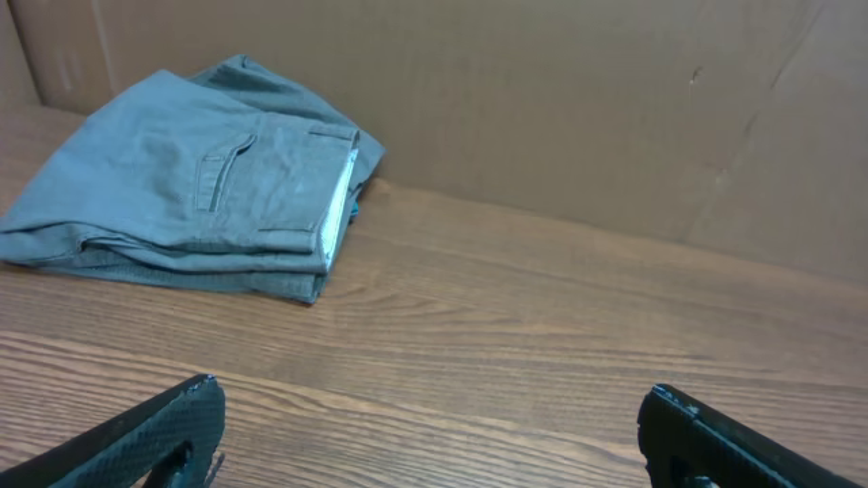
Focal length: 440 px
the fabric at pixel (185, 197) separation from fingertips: 0.359 metres
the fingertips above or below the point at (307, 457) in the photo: above
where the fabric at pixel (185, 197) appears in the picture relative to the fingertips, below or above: above
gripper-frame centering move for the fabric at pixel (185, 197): left by 0.215 metres, down by 0.056 metres
